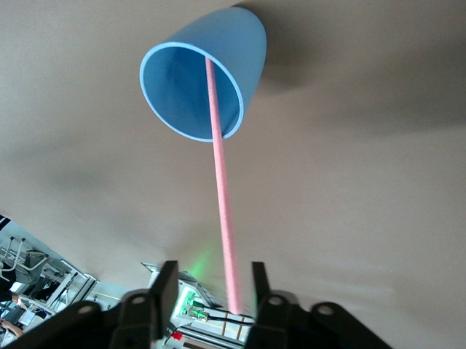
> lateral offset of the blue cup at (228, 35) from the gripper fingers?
0.7 centimetres to the right.
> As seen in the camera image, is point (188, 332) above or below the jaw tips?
Below.
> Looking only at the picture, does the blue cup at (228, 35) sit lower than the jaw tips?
No.
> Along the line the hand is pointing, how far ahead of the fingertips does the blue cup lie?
4.1 centimetres.
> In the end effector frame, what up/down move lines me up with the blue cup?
14.9 centimetres up.
